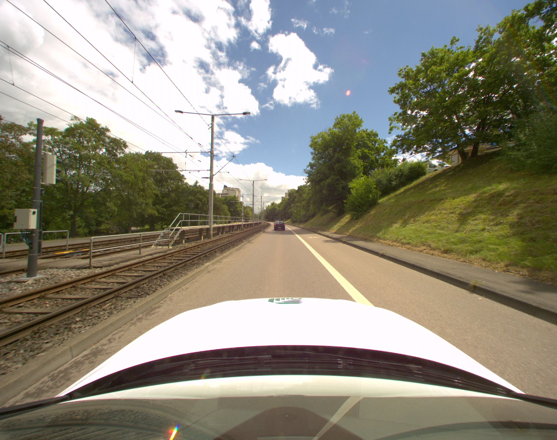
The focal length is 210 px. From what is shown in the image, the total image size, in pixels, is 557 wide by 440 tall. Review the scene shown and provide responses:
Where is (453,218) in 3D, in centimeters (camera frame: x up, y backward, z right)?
(3, -917, 751)

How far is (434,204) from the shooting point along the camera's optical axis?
11466 mm

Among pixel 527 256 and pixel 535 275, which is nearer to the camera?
pixel 535 275

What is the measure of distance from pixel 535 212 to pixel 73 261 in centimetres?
1514

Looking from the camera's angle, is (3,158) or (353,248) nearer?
(353,248)

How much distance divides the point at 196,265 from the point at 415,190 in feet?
63.3

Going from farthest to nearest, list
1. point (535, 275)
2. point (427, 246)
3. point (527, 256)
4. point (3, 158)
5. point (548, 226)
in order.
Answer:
point (3, 158)
point (427, 246)
point (548, 226)
point (527, 256)
point (535, 275)

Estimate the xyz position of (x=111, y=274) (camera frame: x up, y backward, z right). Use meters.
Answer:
(-1.60, -6.07, -4.97)

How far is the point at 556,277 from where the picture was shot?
14.1 feet

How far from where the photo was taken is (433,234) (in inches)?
348

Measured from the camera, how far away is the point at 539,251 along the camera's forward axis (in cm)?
506

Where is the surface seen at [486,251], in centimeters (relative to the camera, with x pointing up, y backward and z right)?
(-94, -606, 594)

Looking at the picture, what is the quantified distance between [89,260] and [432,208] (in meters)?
15.7

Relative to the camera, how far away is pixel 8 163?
51.7 ft

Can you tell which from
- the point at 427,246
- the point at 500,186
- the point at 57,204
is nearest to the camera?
the point at 427,246

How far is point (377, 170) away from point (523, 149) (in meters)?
19.3

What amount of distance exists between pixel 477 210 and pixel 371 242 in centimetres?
490

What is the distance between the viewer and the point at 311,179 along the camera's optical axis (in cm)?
2977

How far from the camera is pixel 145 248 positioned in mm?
11618

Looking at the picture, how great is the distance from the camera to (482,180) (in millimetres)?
12056

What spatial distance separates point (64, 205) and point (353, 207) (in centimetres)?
2727

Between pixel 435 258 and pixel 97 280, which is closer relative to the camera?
pixel 97 280

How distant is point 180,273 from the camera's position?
606 cm
